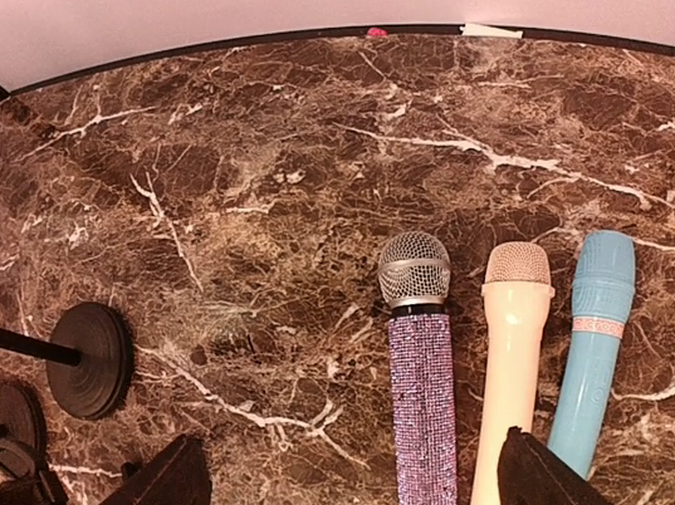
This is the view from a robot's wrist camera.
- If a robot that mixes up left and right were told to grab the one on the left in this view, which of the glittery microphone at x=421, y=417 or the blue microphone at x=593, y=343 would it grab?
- the blue microphone
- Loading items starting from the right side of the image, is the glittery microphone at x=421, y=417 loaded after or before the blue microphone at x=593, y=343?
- after
